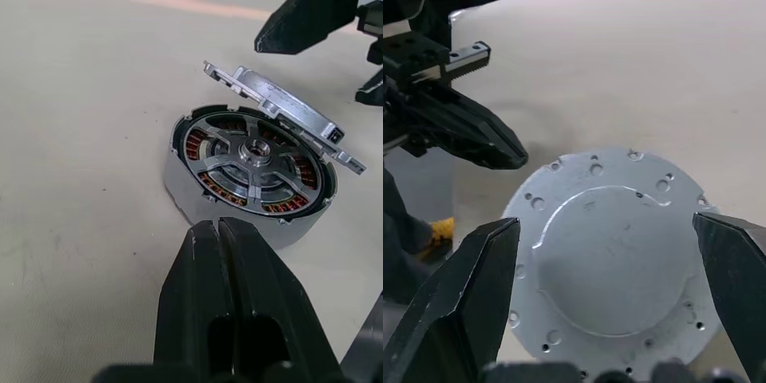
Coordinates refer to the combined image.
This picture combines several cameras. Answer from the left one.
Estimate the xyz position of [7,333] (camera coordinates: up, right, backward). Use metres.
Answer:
(-0.049, -0.063, -0.105)

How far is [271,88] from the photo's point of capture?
0.133 metres

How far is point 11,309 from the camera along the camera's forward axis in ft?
0.361

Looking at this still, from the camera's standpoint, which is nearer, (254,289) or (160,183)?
(254,289)

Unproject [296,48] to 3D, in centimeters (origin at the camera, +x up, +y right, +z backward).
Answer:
(8.0, 5.9, -17.7)

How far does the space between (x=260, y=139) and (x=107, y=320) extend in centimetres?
11.7

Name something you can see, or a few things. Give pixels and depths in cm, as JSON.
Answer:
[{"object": "spoked rotor", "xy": [254, 156], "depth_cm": 16.1}, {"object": "motor housing", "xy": [250, 171], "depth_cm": 15.6}, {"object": "lid", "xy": [284, 109], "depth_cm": 13.2}]

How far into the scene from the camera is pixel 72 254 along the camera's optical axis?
0.422ft

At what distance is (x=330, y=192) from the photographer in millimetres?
159

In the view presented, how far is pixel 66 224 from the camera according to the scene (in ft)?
0.452

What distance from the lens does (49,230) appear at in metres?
0.134

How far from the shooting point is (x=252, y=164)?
16.0cm

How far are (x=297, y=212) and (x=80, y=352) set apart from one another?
0.106 metres

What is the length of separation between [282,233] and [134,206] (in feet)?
0.237

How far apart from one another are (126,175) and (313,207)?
0.095 meters

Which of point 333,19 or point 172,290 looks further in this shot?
point 333,19

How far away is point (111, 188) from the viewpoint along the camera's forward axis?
0.158m
